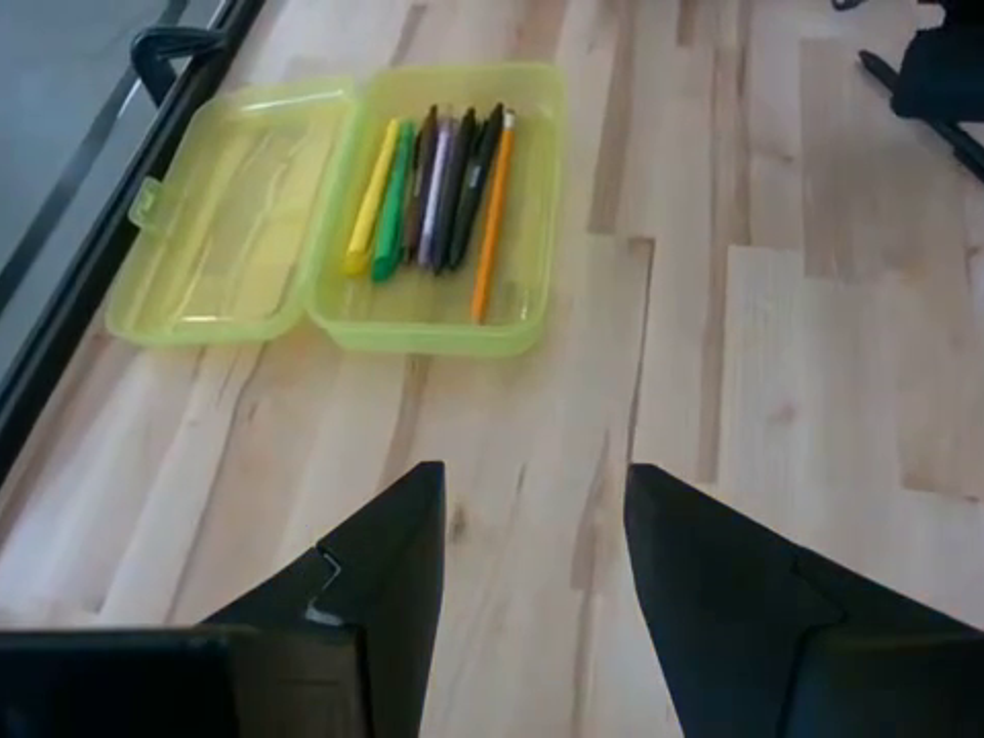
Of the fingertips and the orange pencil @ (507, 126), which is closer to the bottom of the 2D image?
the fingertips
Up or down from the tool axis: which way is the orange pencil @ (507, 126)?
up
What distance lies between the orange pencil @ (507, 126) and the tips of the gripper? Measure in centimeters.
40.4cm
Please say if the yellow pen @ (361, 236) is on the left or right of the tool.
left
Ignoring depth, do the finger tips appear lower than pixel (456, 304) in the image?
yes
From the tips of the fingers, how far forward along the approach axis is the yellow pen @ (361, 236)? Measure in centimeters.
34.0cm
